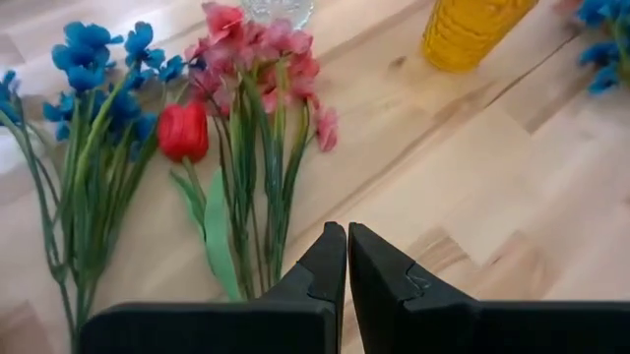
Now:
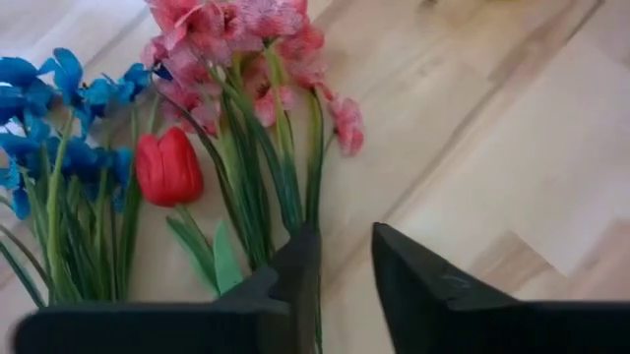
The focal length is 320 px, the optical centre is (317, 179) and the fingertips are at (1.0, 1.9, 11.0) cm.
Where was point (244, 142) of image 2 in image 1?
[247, 123]
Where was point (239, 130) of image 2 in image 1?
[245, 114]
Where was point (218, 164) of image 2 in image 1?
[223, 136]
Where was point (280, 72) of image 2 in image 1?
[284, 80]
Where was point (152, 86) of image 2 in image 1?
[185, 74]
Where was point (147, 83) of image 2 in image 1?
[182, 71]
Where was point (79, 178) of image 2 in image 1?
[109, 126]
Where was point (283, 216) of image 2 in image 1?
[266, 180]
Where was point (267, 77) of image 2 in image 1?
[275, 80]
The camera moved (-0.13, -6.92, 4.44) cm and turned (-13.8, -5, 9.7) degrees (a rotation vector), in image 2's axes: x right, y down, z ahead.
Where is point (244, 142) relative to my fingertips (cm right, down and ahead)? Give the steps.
In image 1: (247, 123)
Lens distortion: small
With the camera's turn undone = (247, 123) rotated by (13.8, 5, -9.7) degrees = (256, 52)
Shift in y = 52 - 142 = -90 px
Pixels from centre = 52 - 179 = -127 px
Depth = (focal length * move down - pixels from centre * move ahead) / shift = (320 * (-6.92) - (-127) * 4.44) / (-90) = (-2214.4 - (-563.88)) / (-90) = -1650.52 / (-90) = 18.3 cm
Right of the camera = (x - centre x) * depth / focal length = (244 - 317) * 18.3 / 320 = -4.2 cm
Down from the camera = (y - centre y) * depth / focal length = (142 - 179) * 18.3 / 320 = -2.1 cm
Offset = (right, down, depth) - fingertips = (-4.2, -2.1, 18.3) - (1.0, 1.9, 11.0) = (-5.2, -4.0, 7.3) cm
Between the fingers? no
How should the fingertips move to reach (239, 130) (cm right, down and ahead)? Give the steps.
In image 1: (245, 114)
Lens distortion: small
With the camera's turn undone = (245, 114) rotated by (13.8, 5, -9.7) degrees = (252, 42)
Shift in y = 42 - 130 = -88 px
Pixels from centre = 42 - 179 = -137 px
Depth = (focal length * move down - pixels from centre * move ahead) / shift = (320 * (-6.92) - (-137) * 4.44) / (-88) = (-2214.4 - (-608.28)) / (-88) = -1606.12 / (-88) = 18.3 cm
Right of the camera = (x - centre x) * depth / focal length = (239 - 317) * 18.3 / 320 = -4.5 cm
Down from the camera = (y - centre y) * depth / focal length = (130 - 179) * 18.3 / 320 = -2.8 cm
Offset = (right, down, depth) - fingertips = (-4.5, -2.8, 18.3) - (1.0, 1.9, 11.0) = (-5.5, -4.7, 7.3) cm
Between the fingers? no
